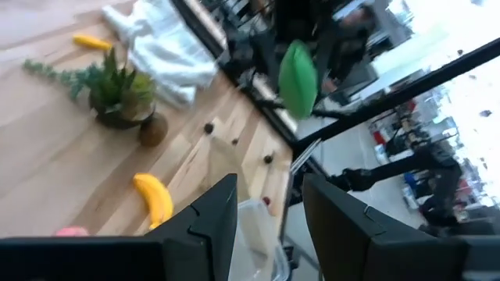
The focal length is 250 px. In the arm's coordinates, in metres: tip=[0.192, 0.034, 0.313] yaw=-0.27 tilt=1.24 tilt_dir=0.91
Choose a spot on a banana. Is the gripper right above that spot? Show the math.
Banana: pixel (150, 186)
Spot straight below the gripper: below the picture
Offset right in the picture ≈ 0.076 m
Offset up in the picture ≈ 0.159 m
Picture right, in the arm's axes = (cos(yaw), sin(yaw)) = (cos(-0.27), sin(-0.27)) = (0.964, -0.267)
Picture up, in the arm's axes = (-sin(yaw), cos(yaw)) = (0.267, 0.964)
Move = offset right · picture right + offset up · picture up = 0.076 · (0.964, -0.267) + 0.159 · (0.267, 0.964) = (0.116, 0.133) m
Target = tip + move = (0.192, 0.034) + (0.116, 0.133) = (0.308, 0.167) m
Distance to move = √(0.116² + 0.133²) = 0.176 m
Lined up (within 0.02 m)? 0.176 ≥ 0.02, so no
